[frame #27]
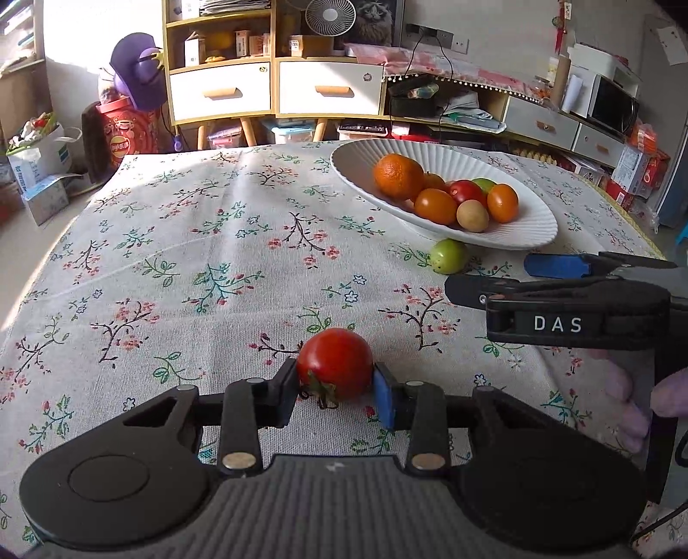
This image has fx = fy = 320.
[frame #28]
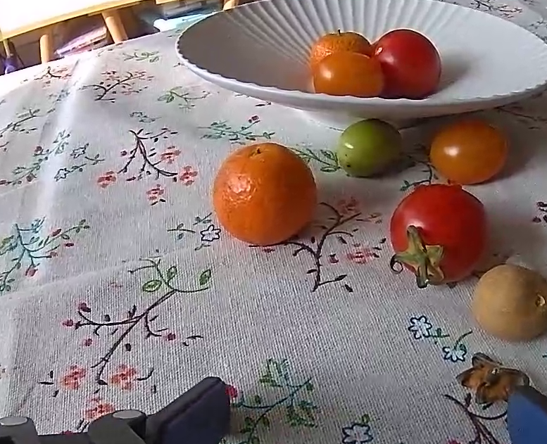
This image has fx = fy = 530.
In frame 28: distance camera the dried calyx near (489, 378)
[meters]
Roughly 0.143 m from the viewpoint.
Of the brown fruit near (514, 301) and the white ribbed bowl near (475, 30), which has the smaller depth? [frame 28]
The brown fruit is closer to the camera.
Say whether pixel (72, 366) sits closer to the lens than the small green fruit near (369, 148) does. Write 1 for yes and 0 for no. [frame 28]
1
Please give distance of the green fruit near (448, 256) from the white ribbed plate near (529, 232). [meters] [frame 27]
approx 0.079 m
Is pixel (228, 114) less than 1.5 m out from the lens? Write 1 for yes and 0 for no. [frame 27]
1
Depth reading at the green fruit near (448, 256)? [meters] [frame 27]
The depth is 0.211 m.
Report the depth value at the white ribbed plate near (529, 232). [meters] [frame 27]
I'd say 0.216 m.
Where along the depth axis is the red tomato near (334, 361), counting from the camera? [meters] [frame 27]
It's roughly 0.133 m from the lens.
